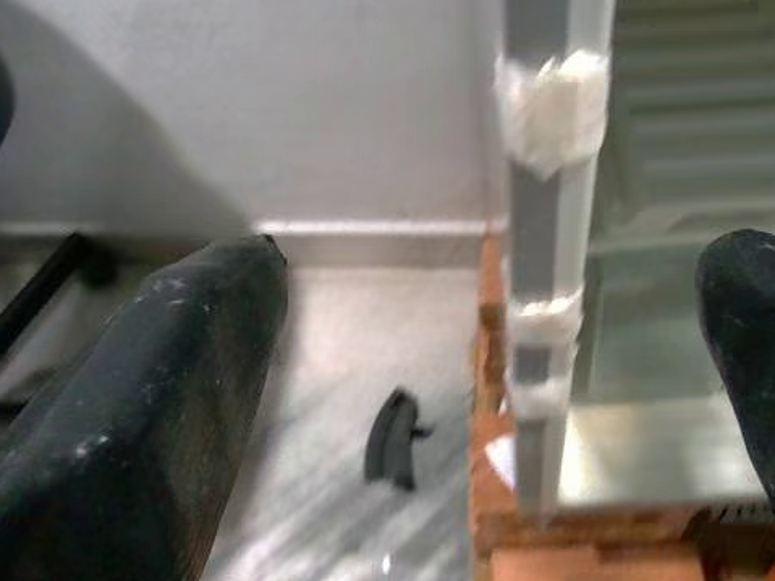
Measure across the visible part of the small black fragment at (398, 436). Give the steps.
True size ≈ 11.2 cm
Opposite edges: (386, 480), (411, 393)
Apparent size = √((411 - 386)² + (480 - 393)²) = 91 px
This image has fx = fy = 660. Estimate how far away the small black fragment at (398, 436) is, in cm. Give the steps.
Distance = focal length · true size / apparent size = 660 · 11.2 / 91 = 81.2 cm
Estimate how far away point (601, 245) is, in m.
0.40
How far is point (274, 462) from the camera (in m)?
0.82
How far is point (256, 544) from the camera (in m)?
0.77
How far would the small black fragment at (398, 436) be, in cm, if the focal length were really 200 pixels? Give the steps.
Distance = focal length · true size / apparent size = 200 · 11.2 / 91 = 24.6 cm
